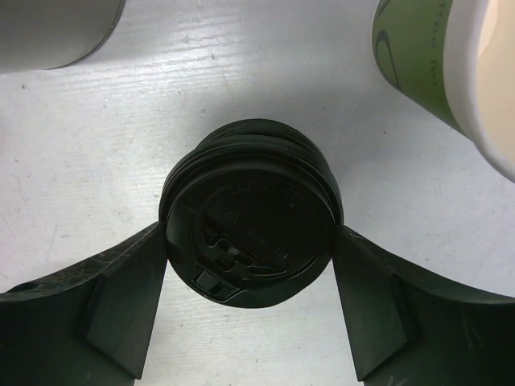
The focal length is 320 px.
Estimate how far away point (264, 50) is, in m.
0.164
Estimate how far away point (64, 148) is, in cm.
18.7
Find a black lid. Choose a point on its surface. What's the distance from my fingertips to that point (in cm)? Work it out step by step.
Where the fingertips would meet: at (249, 231), depth ≈ 14.9 cm
Black lid: at (251, 211), depth ≈ 13.4 cm
Ahead = object depth − fingertip depth = 13.4 − 14.9 = -1.5 cm
Right of the fingertips ≈ 0.1 cm
Down from the fingertips ≈ -1.1 cm
Total distance = √(ahead² + right² + down²) = √((-1.5)² + 0.1² + (-1.1)²) = 1.9 cm
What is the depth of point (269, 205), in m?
0.133
